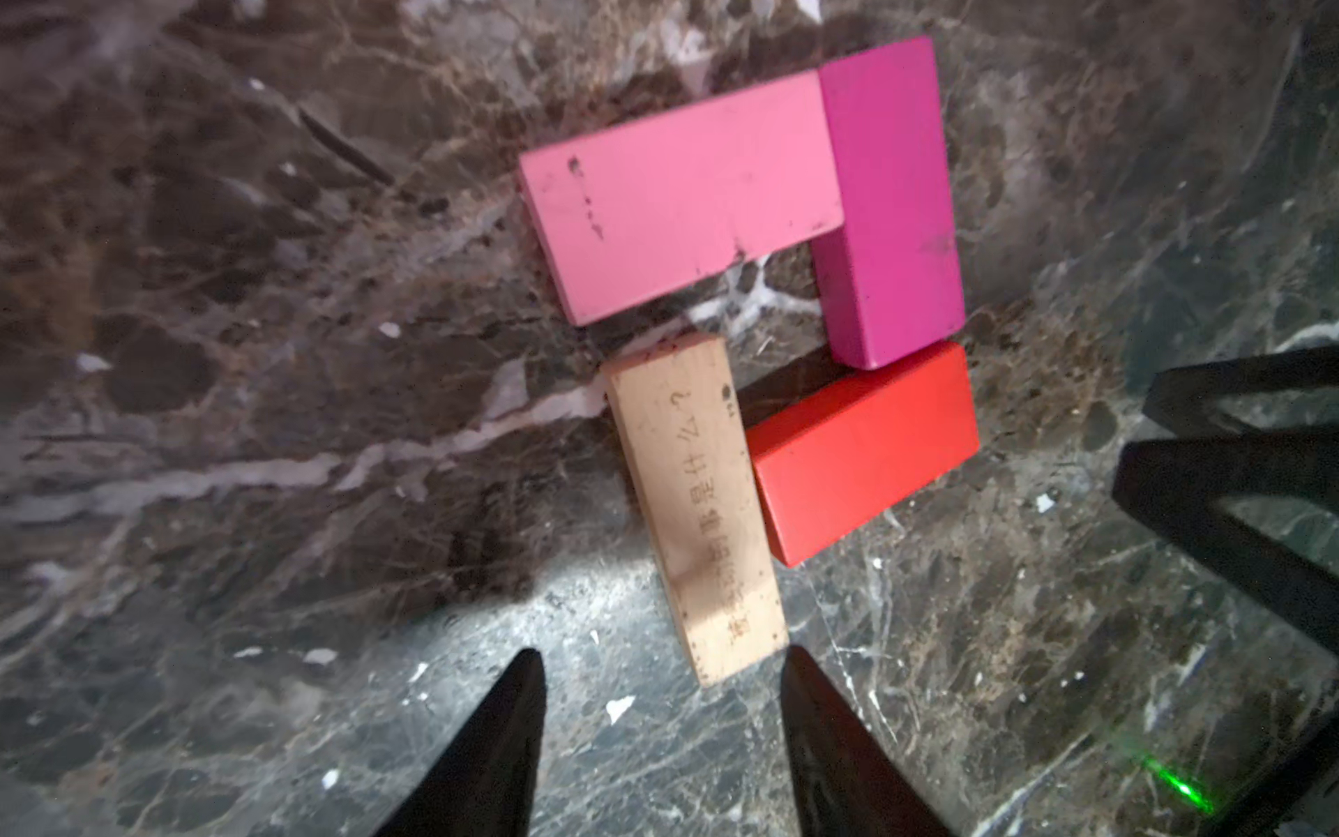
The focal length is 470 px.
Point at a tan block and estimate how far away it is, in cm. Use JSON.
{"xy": [694, 508], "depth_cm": 10.2}
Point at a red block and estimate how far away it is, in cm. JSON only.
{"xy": [861, 448], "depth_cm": 11.2}
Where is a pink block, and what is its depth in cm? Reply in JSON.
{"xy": [681, 196], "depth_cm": 8.8}
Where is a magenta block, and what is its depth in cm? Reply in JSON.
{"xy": [888, 202], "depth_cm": 10.1}
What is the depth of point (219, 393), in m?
0.086
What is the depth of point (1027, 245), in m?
0.133
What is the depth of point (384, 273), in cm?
9.0
